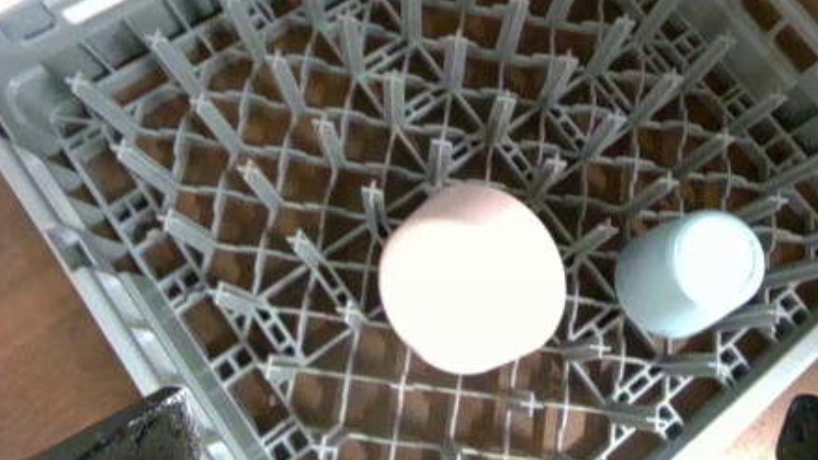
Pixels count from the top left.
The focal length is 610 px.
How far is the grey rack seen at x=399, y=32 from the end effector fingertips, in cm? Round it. 44 cm
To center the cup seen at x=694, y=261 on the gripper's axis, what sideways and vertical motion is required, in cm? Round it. 12 cm to the right and 10 cm down
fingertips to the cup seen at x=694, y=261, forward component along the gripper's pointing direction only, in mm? 228 mm
